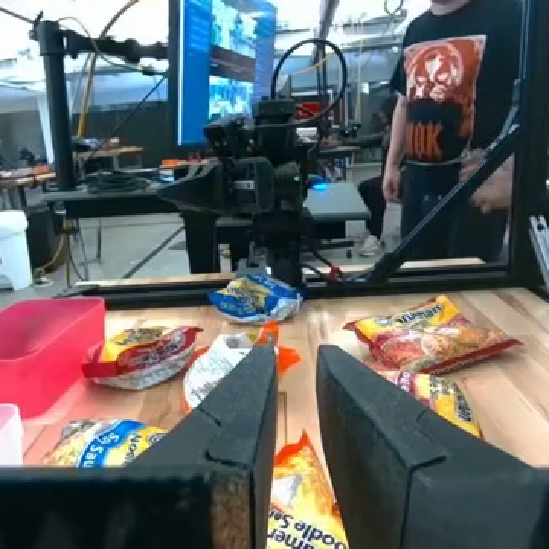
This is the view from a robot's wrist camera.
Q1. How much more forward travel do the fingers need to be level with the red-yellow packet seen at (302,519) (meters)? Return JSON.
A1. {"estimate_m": 0.12}

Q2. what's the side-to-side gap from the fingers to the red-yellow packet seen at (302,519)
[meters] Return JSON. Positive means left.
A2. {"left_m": -0.02}

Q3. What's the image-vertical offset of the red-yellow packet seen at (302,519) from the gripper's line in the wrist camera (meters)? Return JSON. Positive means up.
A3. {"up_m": -0.17}

